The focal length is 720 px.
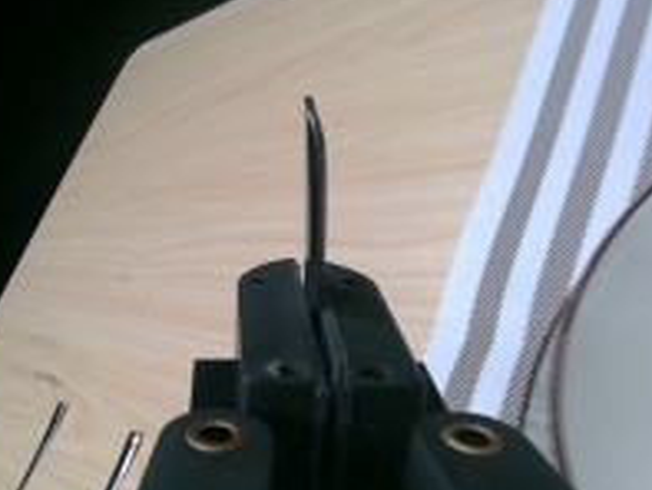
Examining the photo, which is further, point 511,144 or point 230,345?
point 230,345

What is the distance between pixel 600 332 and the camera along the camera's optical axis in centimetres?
15.0

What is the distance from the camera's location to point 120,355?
42.6 cm

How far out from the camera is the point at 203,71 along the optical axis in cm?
56.1

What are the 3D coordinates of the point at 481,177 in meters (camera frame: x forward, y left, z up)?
(0.299, -0.060, 0.027)

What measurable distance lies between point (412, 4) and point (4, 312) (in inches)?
16.97

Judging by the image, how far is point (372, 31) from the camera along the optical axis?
0.415m

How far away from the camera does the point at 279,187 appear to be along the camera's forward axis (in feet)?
1.309

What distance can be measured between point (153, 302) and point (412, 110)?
19.3cm

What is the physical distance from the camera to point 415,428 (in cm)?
7.5

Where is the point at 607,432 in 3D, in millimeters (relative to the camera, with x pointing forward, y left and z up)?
(146, -53, -36)

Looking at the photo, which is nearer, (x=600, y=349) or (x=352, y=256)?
(x=600, y=349)

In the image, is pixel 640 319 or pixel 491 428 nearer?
pixel 491 428

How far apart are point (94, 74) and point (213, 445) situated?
1.325 meters

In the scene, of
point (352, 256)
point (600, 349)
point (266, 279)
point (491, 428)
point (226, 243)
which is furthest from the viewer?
point (226, 243)

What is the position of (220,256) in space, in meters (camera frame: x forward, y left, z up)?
(0.405, 0.061, -0.007)

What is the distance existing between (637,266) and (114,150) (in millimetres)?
530

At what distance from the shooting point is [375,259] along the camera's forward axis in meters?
0.316

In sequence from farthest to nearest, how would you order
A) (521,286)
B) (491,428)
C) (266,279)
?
1. (521,286)
2. (266,279)
3. (491,428)

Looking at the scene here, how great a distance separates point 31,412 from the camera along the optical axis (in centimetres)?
47.1

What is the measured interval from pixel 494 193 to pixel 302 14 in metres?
0.252

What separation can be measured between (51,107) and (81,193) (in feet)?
2.309

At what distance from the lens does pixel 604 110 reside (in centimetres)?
27.6
